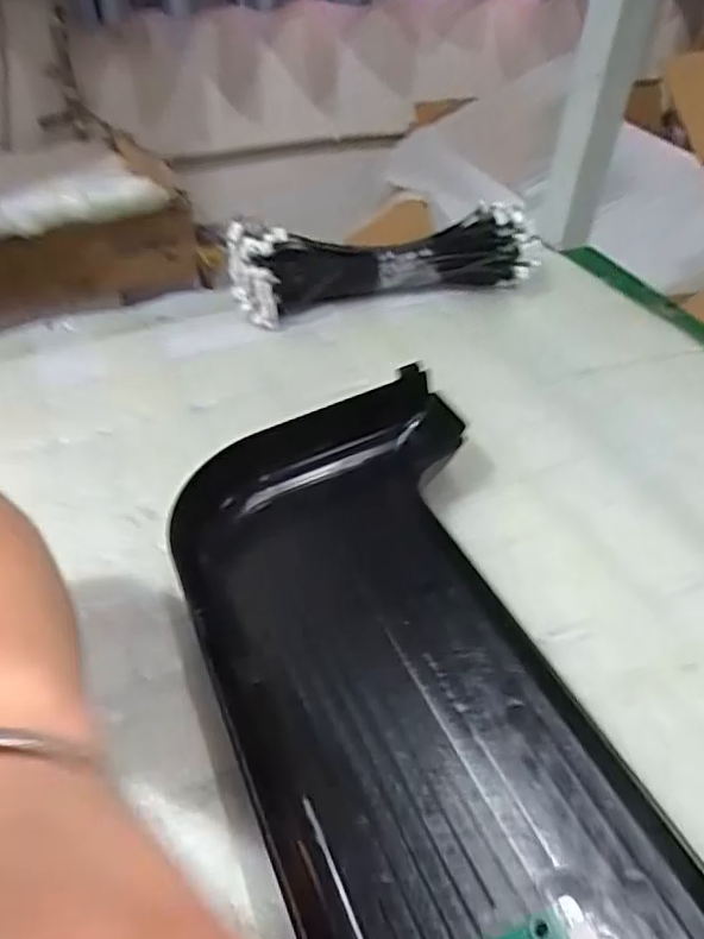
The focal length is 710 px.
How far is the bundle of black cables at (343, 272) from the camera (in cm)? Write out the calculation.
Endpoints: (227, 272), (539, 252)
Real size ≈ 27.2 cm
Apparent size = √((539 - 227)² + (272 - 252)²) = 313 px
Distance from the camera = focal length · real size / apparent size = 710 · 27.2 / 313 = 61.7 cm
